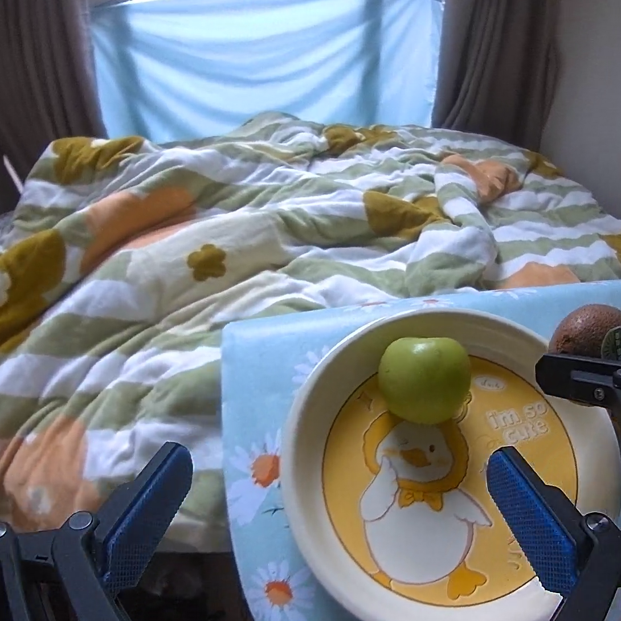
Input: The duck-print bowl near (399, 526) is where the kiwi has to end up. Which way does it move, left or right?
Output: Left.
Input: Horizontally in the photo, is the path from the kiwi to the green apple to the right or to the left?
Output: Left.
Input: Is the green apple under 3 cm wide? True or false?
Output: False.
